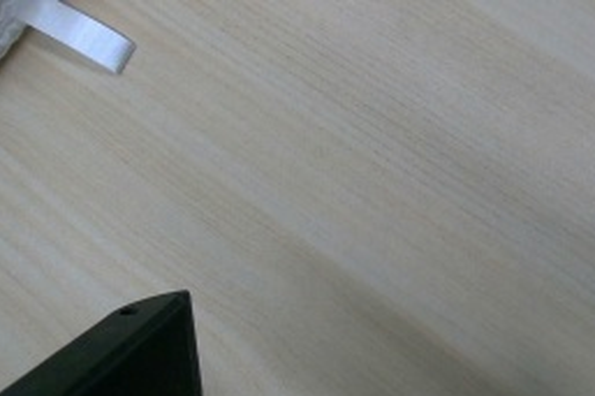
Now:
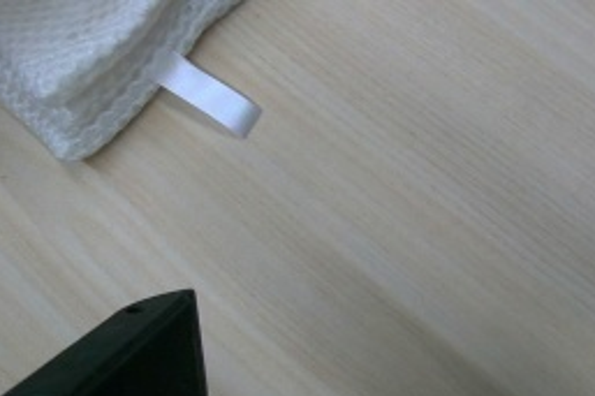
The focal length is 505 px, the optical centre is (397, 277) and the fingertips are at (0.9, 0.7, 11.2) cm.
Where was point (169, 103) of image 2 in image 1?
[38, 43]
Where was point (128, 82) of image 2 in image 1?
out of view
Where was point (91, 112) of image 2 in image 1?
out of view
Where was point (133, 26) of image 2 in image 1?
out of view
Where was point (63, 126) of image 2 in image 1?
out of view
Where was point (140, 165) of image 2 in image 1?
[11, 109]
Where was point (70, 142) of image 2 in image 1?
out of view
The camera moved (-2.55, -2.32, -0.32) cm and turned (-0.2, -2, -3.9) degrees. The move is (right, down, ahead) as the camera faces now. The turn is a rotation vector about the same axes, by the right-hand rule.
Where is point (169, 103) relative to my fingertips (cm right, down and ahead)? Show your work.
Match in image 1: (38, 43)
Lens distortion: small
Without the rotation = (38, 43) rotated by (0.2, 2, 3.9) degrees = (80, 24)
Parallax in x = 80 - 169 = -89 px
Pixels from centre = 80 - 397 = -317 px
Depth = (focal length · move right - pixels from centre · move ahead) / parallax = (505 · (-2.55) - (-317) · (-0.32)) / (-89) = (-1287.75 - 101.44) / (-89) = -1389.19 / (-89) = 15.6 cm
Right of the camera = (x - centre x) · depth / focal length = (169 - 397) · 15.6 / 505 = -7.0 cm
Down from the camera = (y - centre y) · depth / focal length = (103 - 277) · 15.6 / 505 = -5.4 cm
From the fingertips = (right, down, depth) - fingertips = (-7.0, -5.4, 15.6) - (0.9, 0.7, 11.2) = (-7.9, -6.1, 4.4) cm
Between the fingers? no
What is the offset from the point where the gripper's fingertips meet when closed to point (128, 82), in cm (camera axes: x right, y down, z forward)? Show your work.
Match in image 1: out of view, so can't triangulate
Estimated depth ≈ 14.9 cm
Right of the camera = (x - centre x) · depth / focal length = (128 - 397) · 14.9 / 505 = -7.9 cm
Down from the camera = (y - centre y) · depth / focal length = (82 - 277) · 14.9 / 505 = -5.8 cm
From the fingertips = (right, down, depth) - fingertips = (-7.9, -5.8, 14.9) - (0.9, 0.7, 11.2) = (-8.8, -6.5, 3.7) cm
Between the fingers? no
